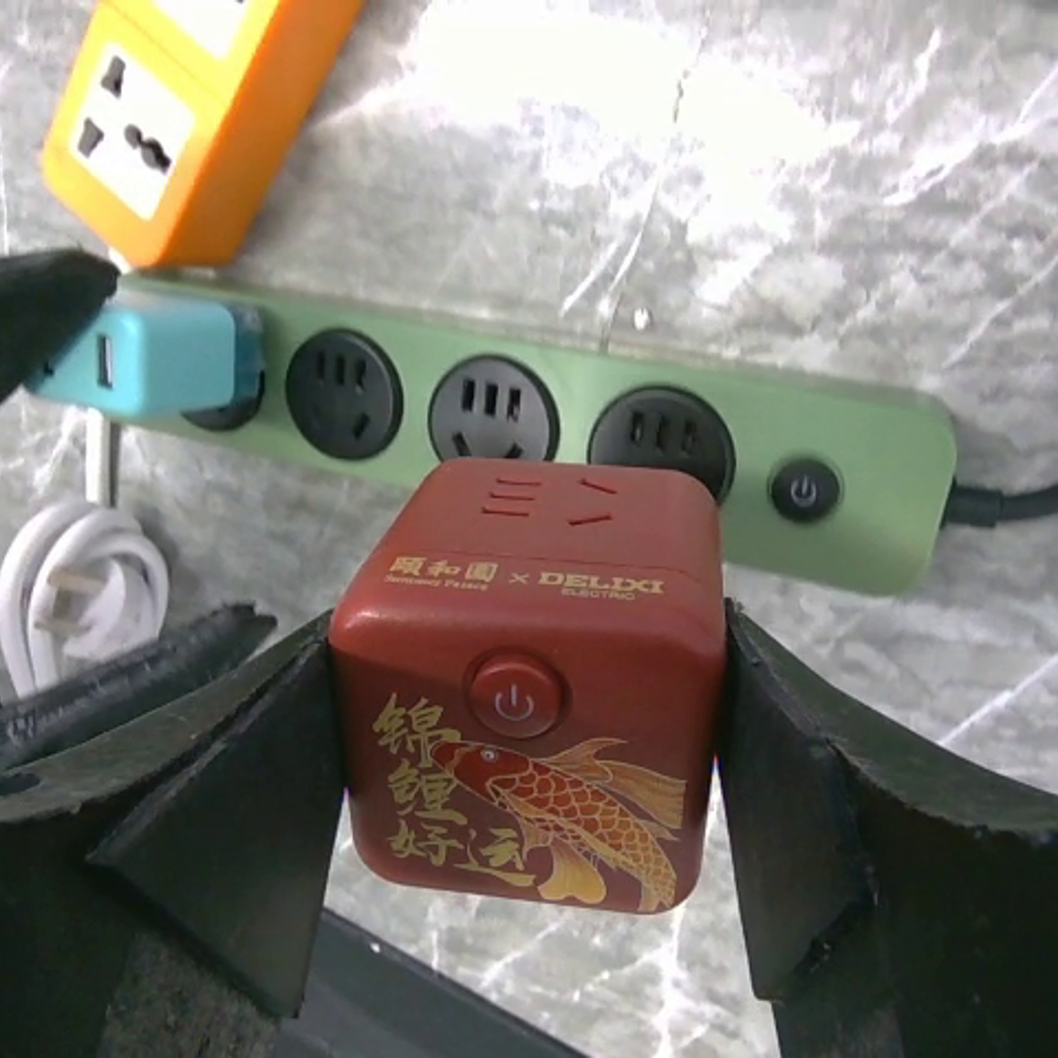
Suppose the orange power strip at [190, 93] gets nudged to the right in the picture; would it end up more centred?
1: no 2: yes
2
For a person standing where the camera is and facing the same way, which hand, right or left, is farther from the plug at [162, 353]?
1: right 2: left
1
